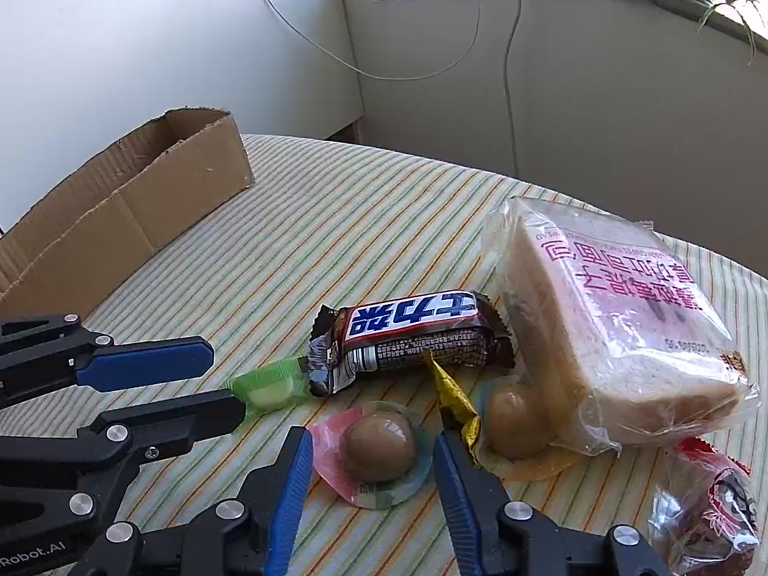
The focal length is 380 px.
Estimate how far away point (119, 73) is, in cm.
26.8
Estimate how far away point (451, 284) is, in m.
0.179
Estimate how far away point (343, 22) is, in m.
0.474
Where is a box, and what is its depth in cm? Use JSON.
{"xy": [178, 166], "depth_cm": 21.1}
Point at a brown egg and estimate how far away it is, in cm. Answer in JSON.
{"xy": [378, 447], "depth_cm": 12.3}
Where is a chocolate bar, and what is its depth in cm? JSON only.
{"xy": [456, 326], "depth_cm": 14.1}
